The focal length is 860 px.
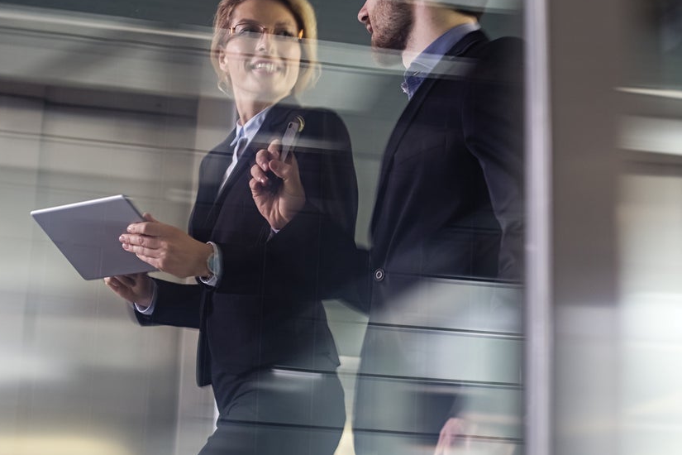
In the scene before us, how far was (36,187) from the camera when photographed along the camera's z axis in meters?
1.07

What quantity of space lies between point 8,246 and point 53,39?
269 mm

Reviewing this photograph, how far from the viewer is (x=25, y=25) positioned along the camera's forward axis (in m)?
1.09

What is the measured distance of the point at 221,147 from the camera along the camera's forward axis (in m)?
1.14

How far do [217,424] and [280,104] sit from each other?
43 cm

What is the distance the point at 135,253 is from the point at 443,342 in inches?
16.8

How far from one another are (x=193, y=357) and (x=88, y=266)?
0.57 ft

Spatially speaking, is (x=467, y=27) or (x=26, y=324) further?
(x=467, y=27)

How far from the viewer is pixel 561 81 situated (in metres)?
1.15

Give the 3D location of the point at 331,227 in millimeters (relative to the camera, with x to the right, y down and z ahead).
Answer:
(-12, -1, 1180)

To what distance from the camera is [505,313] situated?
1160 mm

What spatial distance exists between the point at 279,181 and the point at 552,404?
1.52 ft

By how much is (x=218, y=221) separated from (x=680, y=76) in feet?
2.26

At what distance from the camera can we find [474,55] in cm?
122

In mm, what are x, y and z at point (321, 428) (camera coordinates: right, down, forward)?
(-25, 262, 1125)

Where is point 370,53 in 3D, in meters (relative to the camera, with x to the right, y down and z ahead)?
(0.04, -0.24, 1.21)

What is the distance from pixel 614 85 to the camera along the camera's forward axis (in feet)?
3.85

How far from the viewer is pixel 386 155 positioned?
1197 mm

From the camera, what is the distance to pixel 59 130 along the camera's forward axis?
108 centimetres
